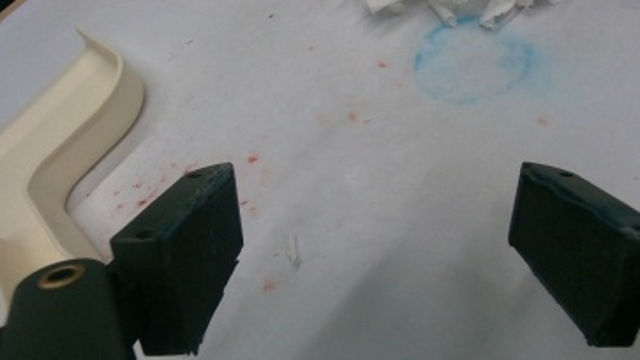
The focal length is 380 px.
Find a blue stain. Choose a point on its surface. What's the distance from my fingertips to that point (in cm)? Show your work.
Where the fingertips would meet: at (373, 195), depth ≈ 10.8 cm
Blue stain: at (476, 64), depth ≈ 15.2 cm
Forward = object depth − fingertip depth = 15.2 − 10.8 = 4.4 cm
Right of the fingertips ≈ 4.3 cm
Down from the fingertips ≈ -5.4 cm
Total distance = √(forward² + right² + down²) = √(4.4² + 4.3² + (-5.4)²) = 8.2 cm
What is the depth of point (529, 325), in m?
0.104
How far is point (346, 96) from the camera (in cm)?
16.4
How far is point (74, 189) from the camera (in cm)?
18.8
